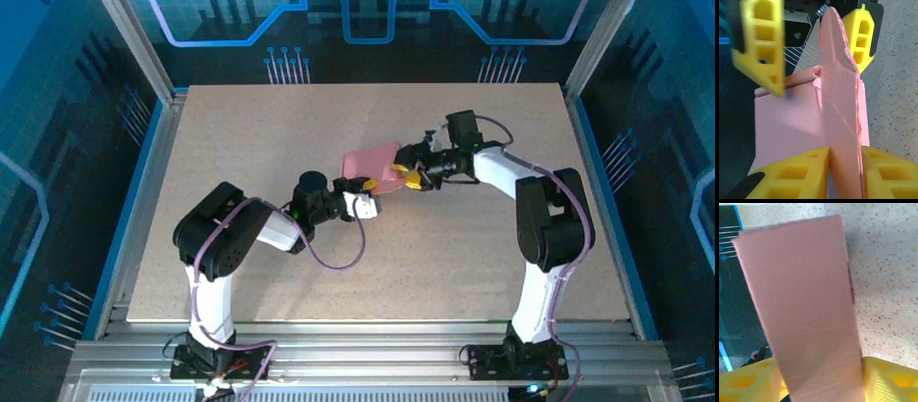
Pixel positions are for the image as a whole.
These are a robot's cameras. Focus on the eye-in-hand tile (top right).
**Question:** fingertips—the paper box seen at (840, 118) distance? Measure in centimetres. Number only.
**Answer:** 3

